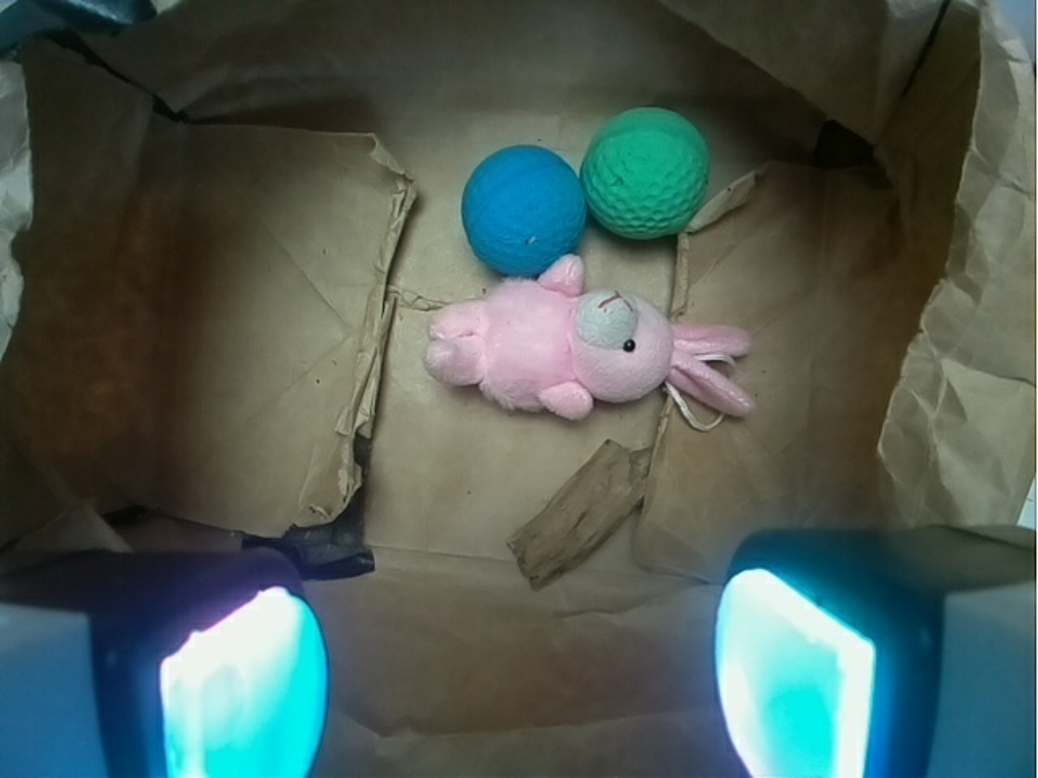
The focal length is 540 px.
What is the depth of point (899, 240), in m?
0.161
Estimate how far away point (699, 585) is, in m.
0.188
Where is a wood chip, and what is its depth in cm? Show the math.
Pixel: (581, 512)
Opposite edges: (523, 576), (647, 448)
Span in pixels = √((647 - 523)² + (576 - 448)²) = 178 px
True span ≈ 6.4 cm
Distance from the camera = focal length · true span / span in pixels = 540 · 6.4 / 178 = 19.4 cm
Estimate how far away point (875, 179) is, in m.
0.162
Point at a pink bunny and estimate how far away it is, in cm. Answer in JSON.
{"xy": [568, 349], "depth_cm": 16.5}
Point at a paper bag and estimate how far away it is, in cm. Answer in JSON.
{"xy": [956, 292], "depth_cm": 8.9}
